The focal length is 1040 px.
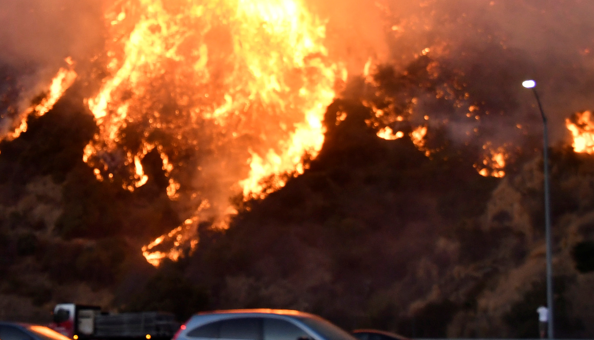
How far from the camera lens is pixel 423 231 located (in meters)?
58.4

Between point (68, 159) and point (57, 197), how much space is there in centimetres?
322

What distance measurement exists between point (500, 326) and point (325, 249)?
1348cm

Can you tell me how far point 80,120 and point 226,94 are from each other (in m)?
10.9

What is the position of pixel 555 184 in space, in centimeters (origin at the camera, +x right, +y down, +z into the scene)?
(1325, 71, 5617)

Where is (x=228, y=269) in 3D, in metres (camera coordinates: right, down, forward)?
(-3.79, 5.49, 57.55)

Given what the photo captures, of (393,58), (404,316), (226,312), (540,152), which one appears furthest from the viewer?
(393,58)

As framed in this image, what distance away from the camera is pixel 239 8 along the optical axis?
233ft

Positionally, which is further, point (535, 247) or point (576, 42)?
point (576, 42)

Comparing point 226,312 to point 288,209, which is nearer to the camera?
point 226,312

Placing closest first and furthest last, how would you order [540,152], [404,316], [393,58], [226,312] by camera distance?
[226,312]
[404,316]
[540,152]
[393,58]

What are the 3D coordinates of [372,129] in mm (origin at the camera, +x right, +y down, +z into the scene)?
(4770, -2627, 67686)

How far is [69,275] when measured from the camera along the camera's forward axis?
60.2 metres

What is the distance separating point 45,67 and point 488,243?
38.3 metres

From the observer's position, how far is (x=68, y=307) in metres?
42.5

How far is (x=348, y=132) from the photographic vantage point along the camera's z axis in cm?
6742

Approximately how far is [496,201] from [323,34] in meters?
19.6

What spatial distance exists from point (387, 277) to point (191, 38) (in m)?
24.0

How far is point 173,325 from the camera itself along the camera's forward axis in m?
44.2

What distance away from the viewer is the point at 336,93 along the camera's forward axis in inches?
2755

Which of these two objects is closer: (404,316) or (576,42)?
(404,316)

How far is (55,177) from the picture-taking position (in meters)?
68.6

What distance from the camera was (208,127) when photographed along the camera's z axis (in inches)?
2691
